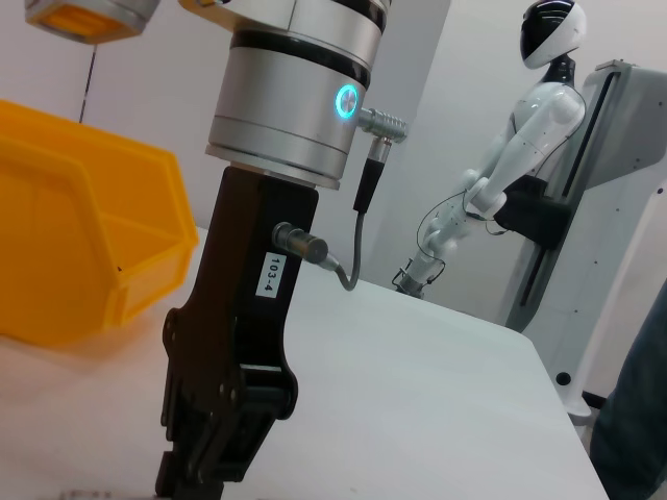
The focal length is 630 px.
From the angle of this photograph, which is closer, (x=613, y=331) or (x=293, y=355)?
(x=293, y=355)

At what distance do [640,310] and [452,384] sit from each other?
239.3 centimetres

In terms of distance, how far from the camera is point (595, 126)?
1867 millimetres

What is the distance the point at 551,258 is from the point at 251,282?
1849mm

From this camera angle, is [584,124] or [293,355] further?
[584,124]

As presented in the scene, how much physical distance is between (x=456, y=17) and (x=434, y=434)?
2.13m

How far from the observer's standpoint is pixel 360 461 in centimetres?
37.0

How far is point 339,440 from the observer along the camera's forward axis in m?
0.39

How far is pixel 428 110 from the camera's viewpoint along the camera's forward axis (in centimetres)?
238.0

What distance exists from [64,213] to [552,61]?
73.50 inches

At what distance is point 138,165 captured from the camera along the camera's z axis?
474 millimetres

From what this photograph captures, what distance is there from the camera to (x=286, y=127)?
8.95 inches

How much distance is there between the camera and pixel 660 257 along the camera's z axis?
100.50 inches

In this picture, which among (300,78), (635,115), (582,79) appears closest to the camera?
(300,78)

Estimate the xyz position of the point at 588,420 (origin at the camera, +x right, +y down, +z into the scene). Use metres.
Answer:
(0.822, 0.528, 2.013)

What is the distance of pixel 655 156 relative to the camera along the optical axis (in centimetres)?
179.8

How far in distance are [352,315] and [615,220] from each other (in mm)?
1495

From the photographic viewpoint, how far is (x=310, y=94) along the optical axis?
0.748ft

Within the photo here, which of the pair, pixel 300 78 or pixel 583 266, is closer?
pixel 300 78

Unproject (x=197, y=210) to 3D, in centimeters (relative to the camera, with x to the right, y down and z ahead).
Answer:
(-16.5, -5.3, 81.5)

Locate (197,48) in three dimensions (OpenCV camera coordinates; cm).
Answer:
(-15.5, -24.7, 77.1)

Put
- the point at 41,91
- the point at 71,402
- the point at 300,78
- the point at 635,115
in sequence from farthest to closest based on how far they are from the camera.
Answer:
the point at 635,115, the point at 41,91, the point at 71,402, the point at 300,78

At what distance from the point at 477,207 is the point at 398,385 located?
140.7 centimetres
